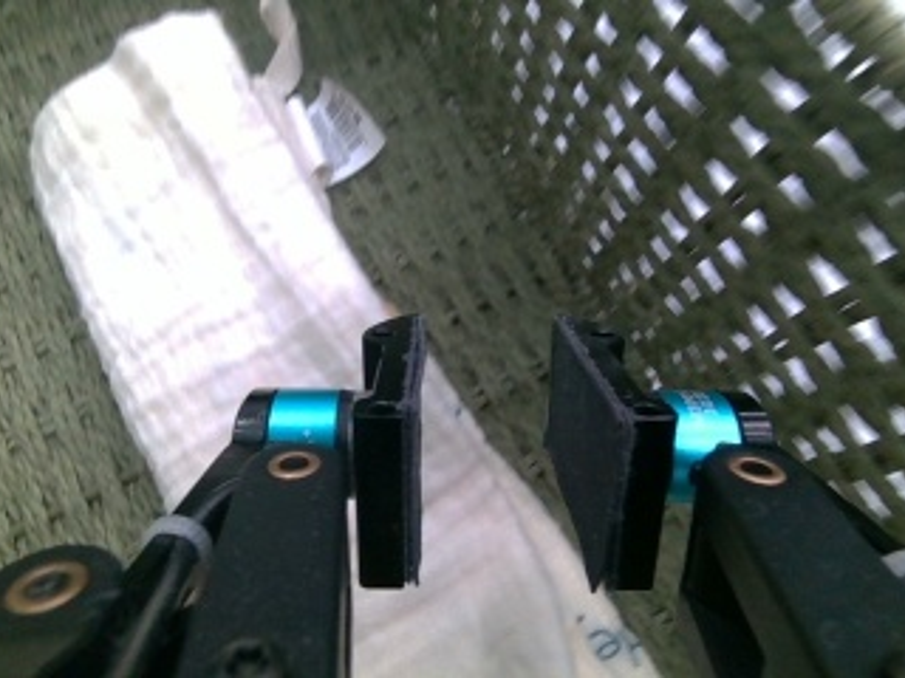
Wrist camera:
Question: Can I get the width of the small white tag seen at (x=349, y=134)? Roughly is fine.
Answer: 2 centimeters.

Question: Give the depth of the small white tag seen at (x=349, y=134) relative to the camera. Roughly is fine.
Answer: 21 centimeters.

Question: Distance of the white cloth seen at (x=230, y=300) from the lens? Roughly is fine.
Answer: 18 centimeters.

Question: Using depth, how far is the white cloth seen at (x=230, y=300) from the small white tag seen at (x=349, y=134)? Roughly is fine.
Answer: 7 centimeters.

